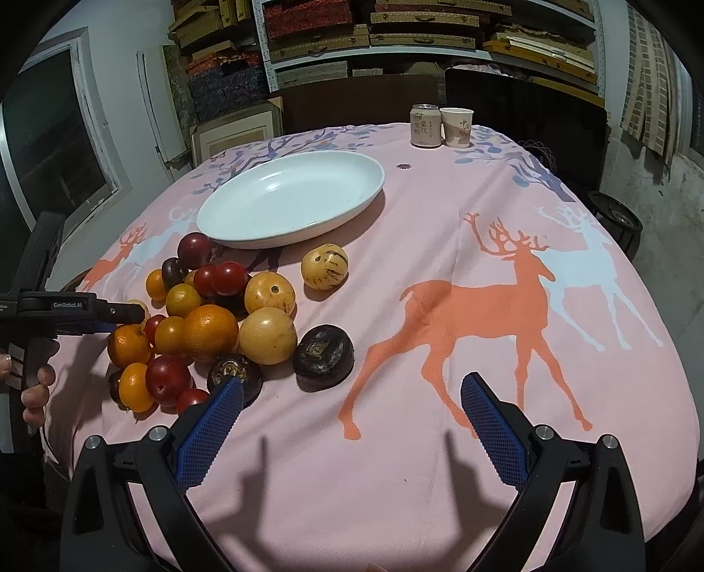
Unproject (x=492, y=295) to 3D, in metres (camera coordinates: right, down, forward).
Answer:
(0.117, -0.004, 0.209)

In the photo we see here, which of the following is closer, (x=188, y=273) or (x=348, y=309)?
(x=348, y=309)

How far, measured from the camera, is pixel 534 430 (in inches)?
2.48

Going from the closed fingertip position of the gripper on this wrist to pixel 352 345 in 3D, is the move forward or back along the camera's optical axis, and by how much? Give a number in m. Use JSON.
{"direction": "forward", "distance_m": 0.047}

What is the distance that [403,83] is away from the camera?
1026 mm

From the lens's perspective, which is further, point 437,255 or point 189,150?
point 189,150

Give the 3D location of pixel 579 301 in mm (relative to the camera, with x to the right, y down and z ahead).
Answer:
(207, 1, 185)

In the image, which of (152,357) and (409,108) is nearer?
(152,357)

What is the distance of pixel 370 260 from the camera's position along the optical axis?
25.3 centimetres

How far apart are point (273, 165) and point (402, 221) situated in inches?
10.39

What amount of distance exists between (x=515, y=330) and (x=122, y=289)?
0.465 m

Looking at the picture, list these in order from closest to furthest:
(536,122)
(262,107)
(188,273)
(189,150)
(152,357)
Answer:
(152,357), (188,273), (536,122), (262,107), (189,150)

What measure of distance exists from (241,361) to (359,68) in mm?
1540

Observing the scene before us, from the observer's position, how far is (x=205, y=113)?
4.169 feet

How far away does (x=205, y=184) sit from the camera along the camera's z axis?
50.2cm

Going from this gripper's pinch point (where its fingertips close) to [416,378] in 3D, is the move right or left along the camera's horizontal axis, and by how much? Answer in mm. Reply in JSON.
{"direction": "right", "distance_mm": 40}

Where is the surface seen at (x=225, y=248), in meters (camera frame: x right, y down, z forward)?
(-0.158, -0.063, 0.304)

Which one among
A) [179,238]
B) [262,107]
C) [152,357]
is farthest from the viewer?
[262,107]

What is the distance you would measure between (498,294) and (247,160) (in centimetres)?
60.1

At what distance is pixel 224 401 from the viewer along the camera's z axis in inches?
3.52

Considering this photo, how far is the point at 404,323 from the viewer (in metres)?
0.192

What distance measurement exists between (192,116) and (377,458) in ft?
6.704

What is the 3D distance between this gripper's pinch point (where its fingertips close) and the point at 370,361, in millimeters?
51

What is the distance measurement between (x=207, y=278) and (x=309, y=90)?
1.410 m

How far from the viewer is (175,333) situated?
0.600ft

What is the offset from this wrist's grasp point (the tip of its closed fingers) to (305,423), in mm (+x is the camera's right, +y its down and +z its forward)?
(-31, 40, 25)

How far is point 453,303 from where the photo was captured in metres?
0.210
